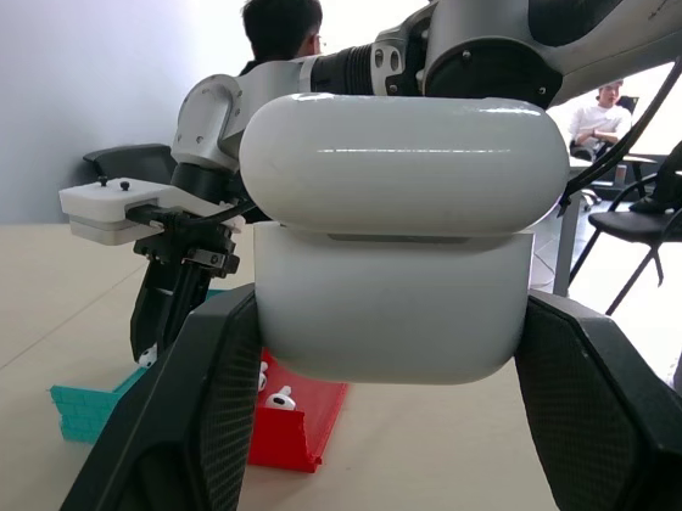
Prompt: Depth check: which is nearer the camera, pixel [530, 6] or pixel [234, 303]?
Response: Going with pixel [234, 303].

Prompt: Depth check: which is nearer the camera, pixel [337, 141] or pixel [5, 389]?
Response: Going with pixel [337, 141].

Prompt: Depth check: which is nearer the camera, pixel [515, 295] or pixel [588, 49]?
Response: Going with pixel [515, 295].

